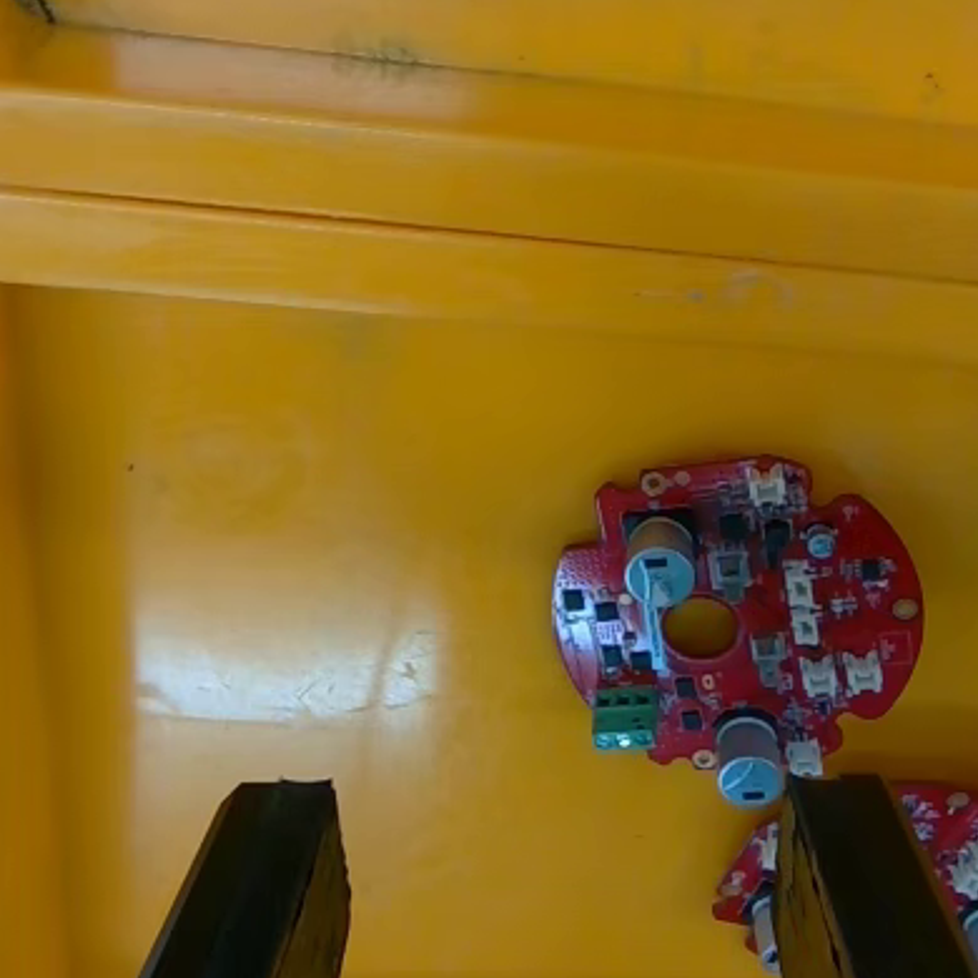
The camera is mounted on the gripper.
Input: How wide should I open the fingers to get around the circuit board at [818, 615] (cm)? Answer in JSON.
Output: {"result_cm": 9.0}
